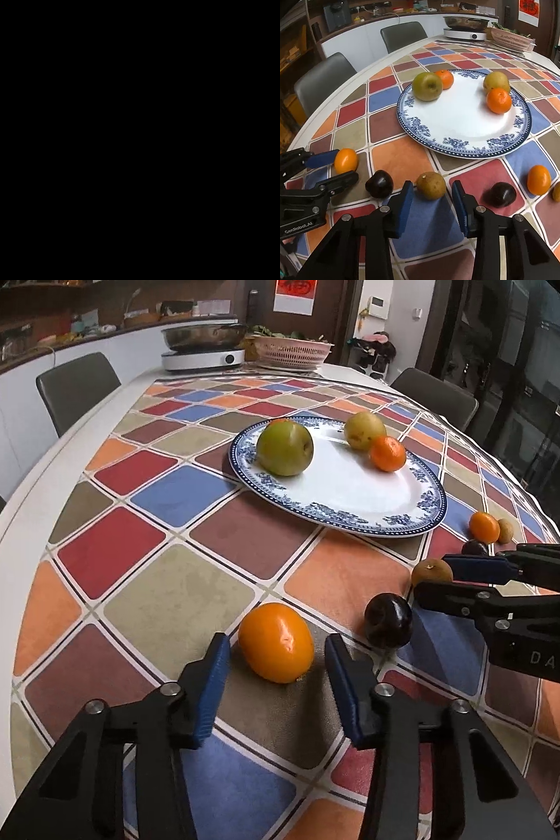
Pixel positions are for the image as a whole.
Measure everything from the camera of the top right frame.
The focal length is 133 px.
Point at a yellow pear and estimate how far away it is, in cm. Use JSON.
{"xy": [496, 81], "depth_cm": 17.4}
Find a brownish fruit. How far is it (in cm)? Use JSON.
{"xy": [431, 185], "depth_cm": 11.1}
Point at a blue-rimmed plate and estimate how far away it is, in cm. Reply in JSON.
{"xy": [461, 148], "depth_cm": 14.2}
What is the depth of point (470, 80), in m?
0.234
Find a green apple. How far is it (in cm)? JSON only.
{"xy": [427, 89], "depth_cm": 18.1}
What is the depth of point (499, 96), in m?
0.159
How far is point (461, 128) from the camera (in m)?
0.170
